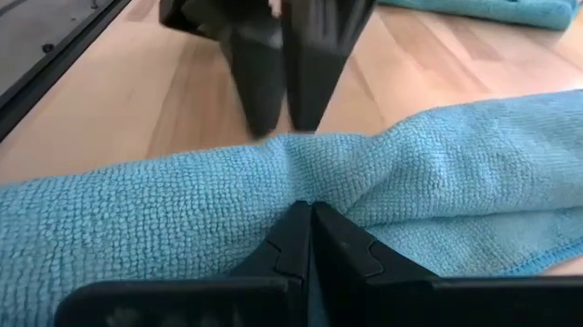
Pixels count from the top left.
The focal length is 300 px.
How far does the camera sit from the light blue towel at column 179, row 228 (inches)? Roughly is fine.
4

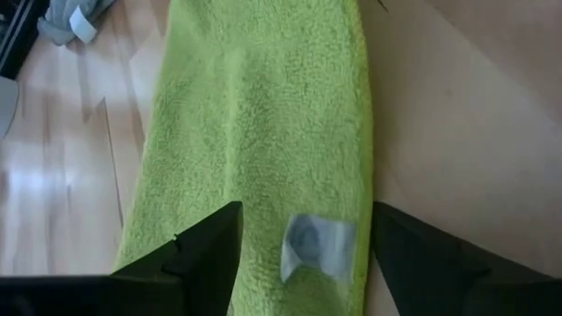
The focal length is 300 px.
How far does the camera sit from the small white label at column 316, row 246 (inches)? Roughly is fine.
5

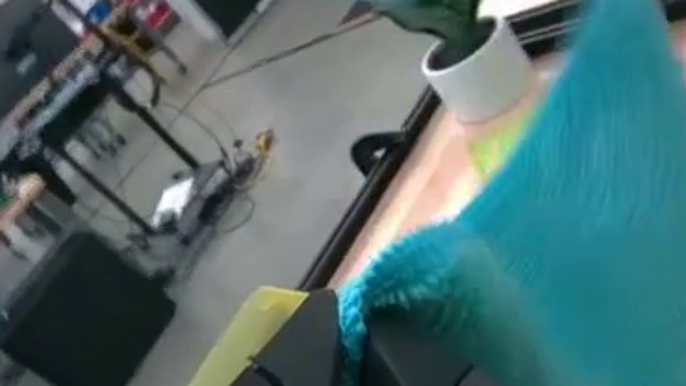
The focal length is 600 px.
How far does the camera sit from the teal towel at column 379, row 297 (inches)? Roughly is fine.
4

